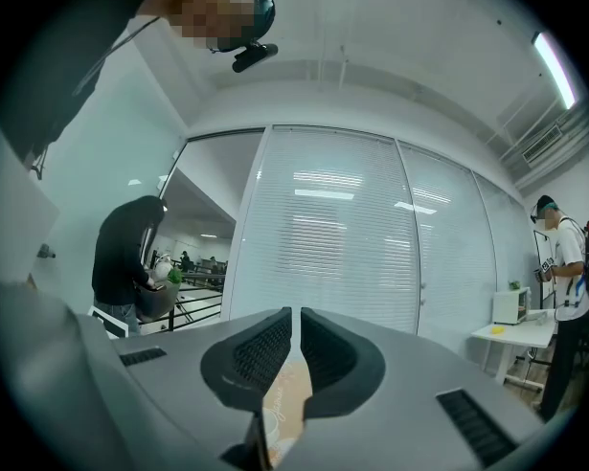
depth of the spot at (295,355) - 61.6 cm.
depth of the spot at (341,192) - 84.6 cm.
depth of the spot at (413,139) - 94.3 cm.
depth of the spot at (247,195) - 86.2 cm.
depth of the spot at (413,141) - 93.3 cm.
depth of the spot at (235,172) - 213.5 cm.
